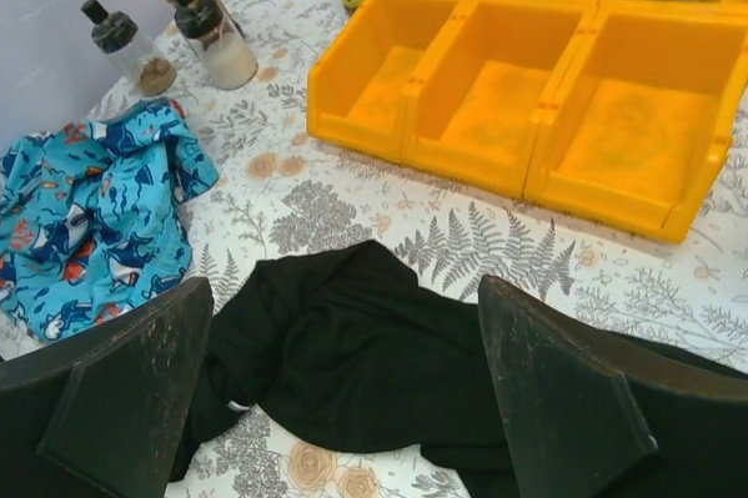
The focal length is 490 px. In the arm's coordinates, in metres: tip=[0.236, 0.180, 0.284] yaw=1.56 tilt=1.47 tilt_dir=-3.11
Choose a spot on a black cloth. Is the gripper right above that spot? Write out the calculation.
Black cloth: pixel (366, 362)
Spot straight below the gripper: (464, 438)
Error right in the picture ≈ -0.071 m
Error up in the picture ≈ 0.061 m
Picture right, in the arm's axes = (cos(yaw), sin(yaw)) = (cos(1.56), sin(1.56)) = (0.011, 1.000)
Picture up, in the arm's axes = (-sin(yaw), cos(yaw)) = (-1.000, 0.011)
Move = error right * picture right + error up * picture up = -0.071 * (0.011, 1.000) + 0.061 * (-1.000, 0.011) = (-0.062, -0.070) m
New position = tip + move = (0.236, 0.180) + (-0.062, -0.070) = (0.174, 0.110) m
Distance to move = sqrt((-0.062)^2 + (-0.070)^2) = 0.094 m
Lined up (within 0.02 m)? 0.094 >= 0.02, so no
